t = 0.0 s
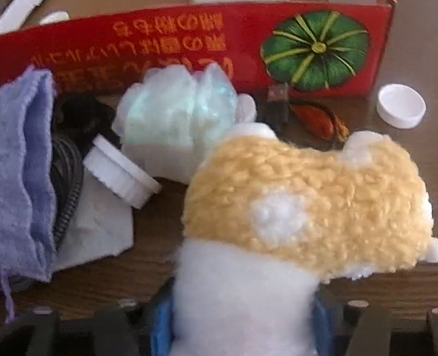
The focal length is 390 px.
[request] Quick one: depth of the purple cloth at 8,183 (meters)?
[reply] 0.147
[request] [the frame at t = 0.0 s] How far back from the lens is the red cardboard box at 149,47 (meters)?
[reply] 0.204
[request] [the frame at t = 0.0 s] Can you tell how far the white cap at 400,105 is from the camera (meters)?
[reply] 0.211
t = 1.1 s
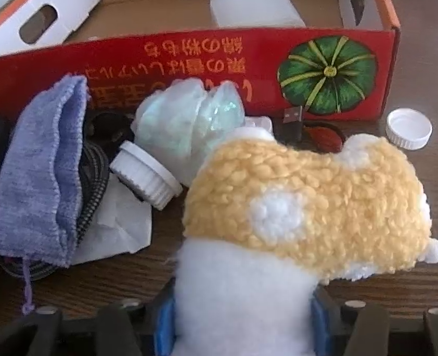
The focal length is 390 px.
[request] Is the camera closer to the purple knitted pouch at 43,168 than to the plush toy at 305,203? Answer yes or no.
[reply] No.
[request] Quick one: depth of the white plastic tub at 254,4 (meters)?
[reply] 0.281
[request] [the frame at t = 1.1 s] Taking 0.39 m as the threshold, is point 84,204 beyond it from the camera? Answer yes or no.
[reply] No.
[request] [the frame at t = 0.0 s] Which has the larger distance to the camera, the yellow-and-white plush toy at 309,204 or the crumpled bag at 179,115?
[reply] crumpled bag
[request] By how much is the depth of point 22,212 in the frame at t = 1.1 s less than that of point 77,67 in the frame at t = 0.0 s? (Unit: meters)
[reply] 0.045
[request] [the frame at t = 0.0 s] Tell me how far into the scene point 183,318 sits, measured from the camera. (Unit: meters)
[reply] 0.108
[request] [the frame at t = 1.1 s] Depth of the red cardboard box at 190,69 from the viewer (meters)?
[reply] 0.229
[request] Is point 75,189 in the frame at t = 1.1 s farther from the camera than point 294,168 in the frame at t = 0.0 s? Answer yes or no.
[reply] Yes.
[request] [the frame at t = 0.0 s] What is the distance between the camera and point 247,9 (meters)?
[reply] 0.179
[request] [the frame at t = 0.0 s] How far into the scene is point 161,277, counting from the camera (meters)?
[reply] 0.180
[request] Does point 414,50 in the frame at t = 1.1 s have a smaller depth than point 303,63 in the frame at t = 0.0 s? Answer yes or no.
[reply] No.
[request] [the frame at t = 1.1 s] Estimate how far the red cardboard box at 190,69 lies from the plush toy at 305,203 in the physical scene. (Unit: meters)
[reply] 0.141
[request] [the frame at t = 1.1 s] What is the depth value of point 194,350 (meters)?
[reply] 0.103
